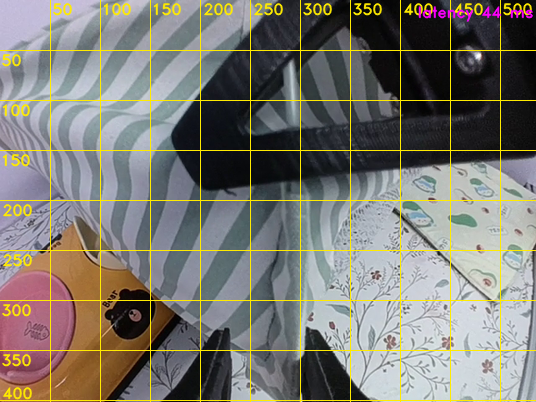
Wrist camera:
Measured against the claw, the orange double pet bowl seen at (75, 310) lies left.
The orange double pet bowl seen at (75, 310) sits 0.219 meters from the camera.
